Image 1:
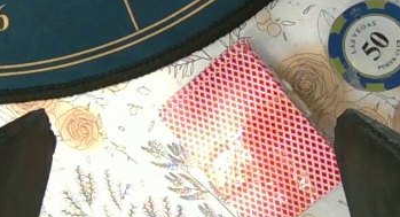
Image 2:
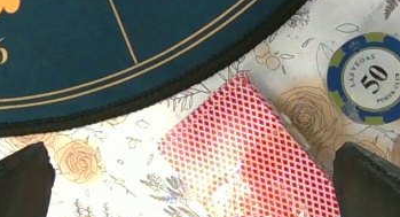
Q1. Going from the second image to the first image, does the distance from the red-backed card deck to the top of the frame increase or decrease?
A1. decrease

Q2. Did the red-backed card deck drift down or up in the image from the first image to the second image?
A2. down

